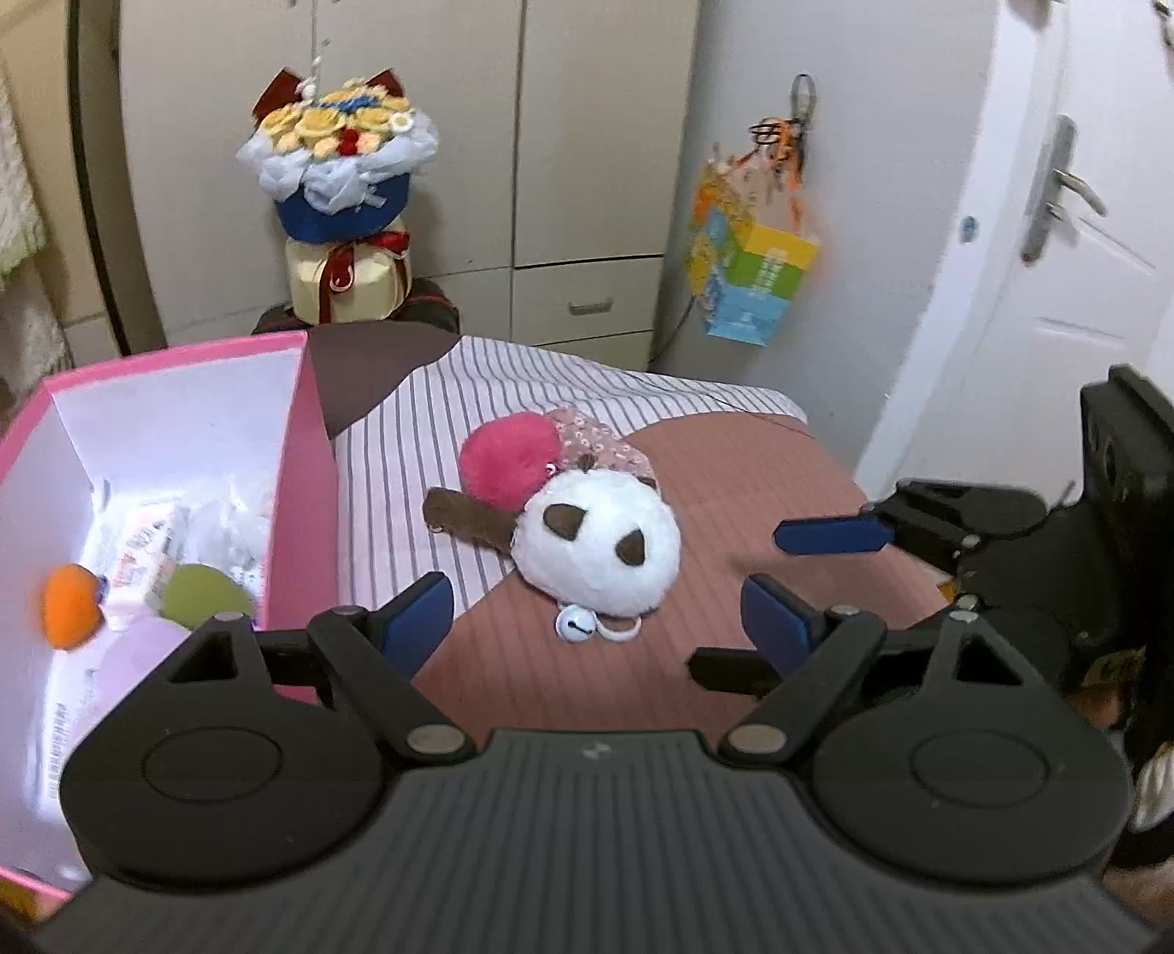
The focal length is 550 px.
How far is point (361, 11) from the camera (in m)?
0.60
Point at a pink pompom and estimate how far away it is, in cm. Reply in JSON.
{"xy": [507, 459], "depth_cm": 29.4}
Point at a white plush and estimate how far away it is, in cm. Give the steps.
Location: (580, 571)
Edge pixels: (519, 517), (679, 562)
Size in the image = sqrt((679 - 519)**2 + (562 - 517)**2) = 166 px
Physical size ~ 8.3 cm
Distance = focal length * physical size / size in the image = 550 * 8.3 / 166 = 27.5 cm
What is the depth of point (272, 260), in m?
0.81
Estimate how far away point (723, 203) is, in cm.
76.1
